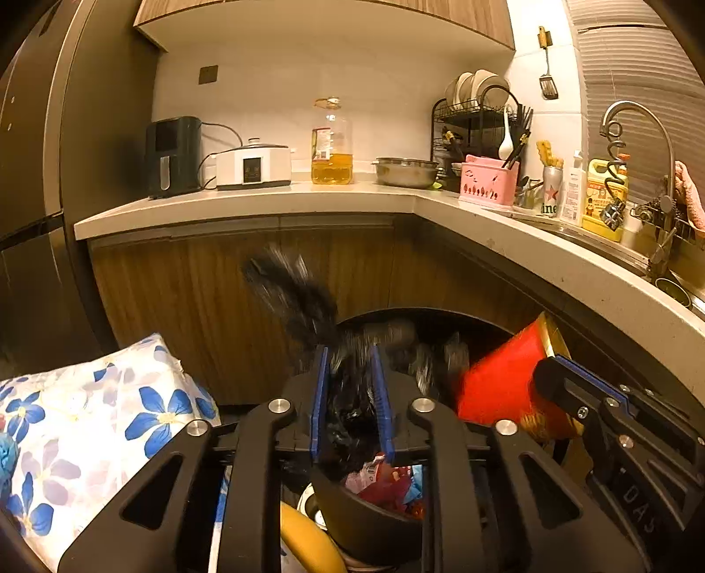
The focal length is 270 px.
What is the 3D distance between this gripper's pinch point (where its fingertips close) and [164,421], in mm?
234

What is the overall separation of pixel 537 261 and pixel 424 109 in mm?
1138

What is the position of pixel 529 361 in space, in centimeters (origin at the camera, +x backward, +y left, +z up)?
(-12.2, -9.7, -4.0)

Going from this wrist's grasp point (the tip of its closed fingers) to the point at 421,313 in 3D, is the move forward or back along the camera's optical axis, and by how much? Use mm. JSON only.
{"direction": "forward", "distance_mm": 156}

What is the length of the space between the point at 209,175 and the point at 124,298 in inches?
23.81

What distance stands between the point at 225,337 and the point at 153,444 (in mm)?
579

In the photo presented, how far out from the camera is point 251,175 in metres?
0.766

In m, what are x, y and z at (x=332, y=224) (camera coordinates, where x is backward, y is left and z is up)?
(-0.668, 0.045, 0.160)

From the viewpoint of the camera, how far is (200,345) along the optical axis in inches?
28.46

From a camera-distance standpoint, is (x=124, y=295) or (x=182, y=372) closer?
(x=182, y=372)

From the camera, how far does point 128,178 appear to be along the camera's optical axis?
0.732 metres

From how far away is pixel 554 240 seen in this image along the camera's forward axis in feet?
0.950

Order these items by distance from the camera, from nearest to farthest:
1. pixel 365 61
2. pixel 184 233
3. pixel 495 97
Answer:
pixel 184 233 < pixel 495 97 < pixel 365 61

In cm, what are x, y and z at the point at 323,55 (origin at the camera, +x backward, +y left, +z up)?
(-87.9, 12.1, 103.7)

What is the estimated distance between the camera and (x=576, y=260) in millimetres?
230

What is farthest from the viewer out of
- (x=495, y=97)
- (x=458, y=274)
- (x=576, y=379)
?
(x=495, y=97)

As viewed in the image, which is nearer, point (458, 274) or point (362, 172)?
point (458, 274)

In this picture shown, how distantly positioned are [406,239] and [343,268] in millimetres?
188

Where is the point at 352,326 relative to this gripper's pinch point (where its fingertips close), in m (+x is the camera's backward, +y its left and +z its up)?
(-0.135, -0.002, -0.002)

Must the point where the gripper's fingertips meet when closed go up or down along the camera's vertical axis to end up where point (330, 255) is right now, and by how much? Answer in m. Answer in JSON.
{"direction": "up", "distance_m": 0.119}

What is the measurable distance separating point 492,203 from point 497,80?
23.69 inches

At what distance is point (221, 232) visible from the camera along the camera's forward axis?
24.09 inches

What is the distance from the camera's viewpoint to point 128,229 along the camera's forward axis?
522mm

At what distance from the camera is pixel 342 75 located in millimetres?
939

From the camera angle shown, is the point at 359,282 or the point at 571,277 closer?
the point at 571,277

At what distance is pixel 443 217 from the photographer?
52.5 centimetres

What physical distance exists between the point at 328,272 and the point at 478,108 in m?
0.827
